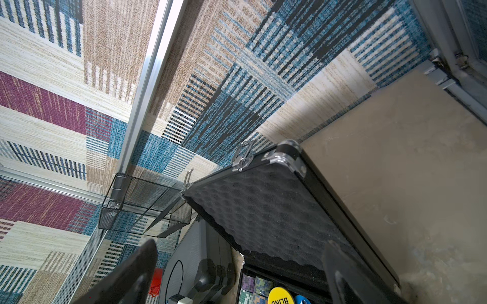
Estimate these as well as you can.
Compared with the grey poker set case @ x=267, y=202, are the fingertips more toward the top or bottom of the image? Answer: bottom
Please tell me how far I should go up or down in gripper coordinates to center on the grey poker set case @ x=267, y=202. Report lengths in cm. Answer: down 4.0
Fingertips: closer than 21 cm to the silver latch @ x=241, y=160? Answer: yes
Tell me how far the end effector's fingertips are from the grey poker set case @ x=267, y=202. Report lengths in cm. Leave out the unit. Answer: 9.3
